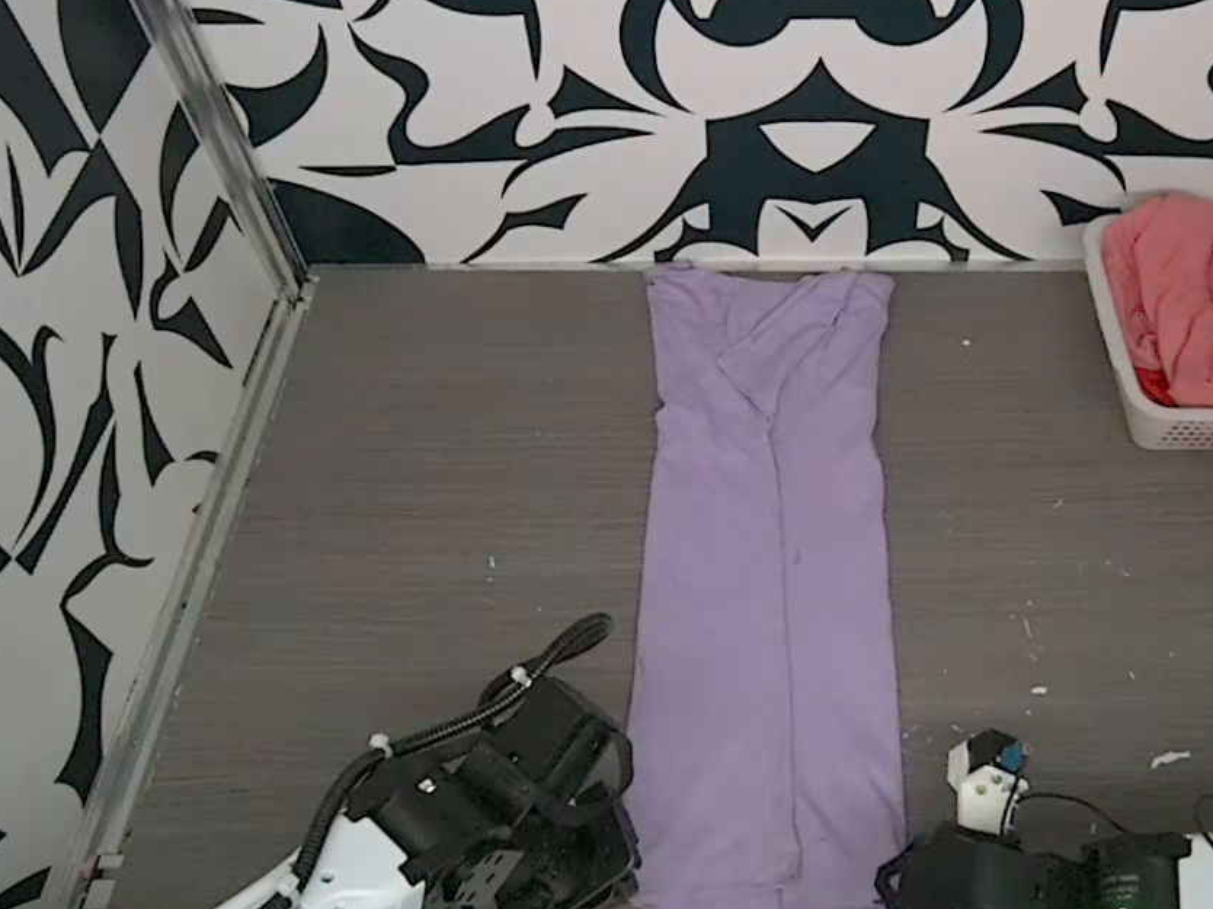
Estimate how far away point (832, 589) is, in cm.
97.2
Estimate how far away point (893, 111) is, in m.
1.141
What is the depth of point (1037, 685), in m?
0.922
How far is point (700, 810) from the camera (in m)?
0.850
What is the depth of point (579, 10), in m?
1.036
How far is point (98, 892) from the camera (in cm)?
83.4
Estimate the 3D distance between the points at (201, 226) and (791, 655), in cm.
73.4
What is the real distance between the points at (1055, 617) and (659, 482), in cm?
38.1
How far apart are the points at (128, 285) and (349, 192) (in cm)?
28.2
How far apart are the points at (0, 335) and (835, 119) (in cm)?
74.7
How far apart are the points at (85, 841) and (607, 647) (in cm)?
50.0
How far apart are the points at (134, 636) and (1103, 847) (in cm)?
85.1
